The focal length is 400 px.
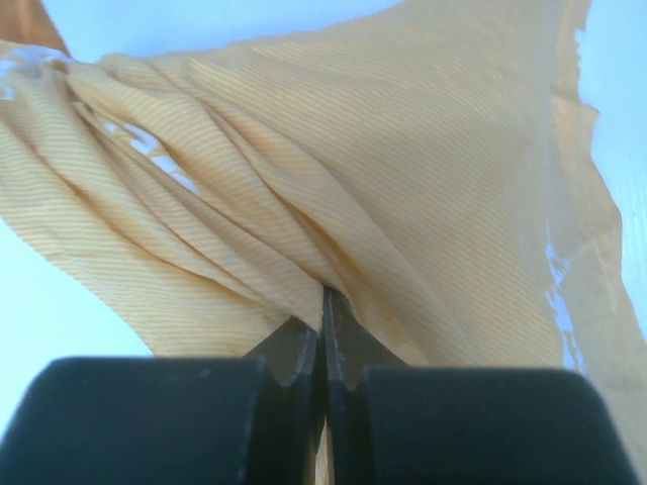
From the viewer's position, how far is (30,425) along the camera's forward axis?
3.1 cm

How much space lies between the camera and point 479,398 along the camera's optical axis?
0.105 ft

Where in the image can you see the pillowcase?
[334, 172]

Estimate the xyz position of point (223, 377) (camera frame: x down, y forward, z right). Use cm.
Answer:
(1.1, 3.4, -0.9)

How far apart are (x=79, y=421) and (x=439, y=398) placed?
29 millimetres

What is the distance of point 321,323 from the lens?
4.05 inches

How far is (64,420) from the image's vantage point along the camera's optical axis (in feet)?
0.101

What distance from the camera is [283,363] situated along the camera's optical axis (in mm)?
77

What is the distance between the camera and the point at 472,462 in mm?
29

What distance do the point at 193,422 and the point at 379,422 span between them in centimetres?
1.5

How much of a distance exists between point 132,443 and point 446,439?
24 mm

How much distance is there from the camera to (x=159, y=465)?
2.9 centimetres

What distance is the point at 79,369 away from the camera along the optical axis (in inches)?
1.35

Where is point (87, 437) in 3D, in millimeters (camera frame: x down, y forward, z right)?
(15, 30, -18)
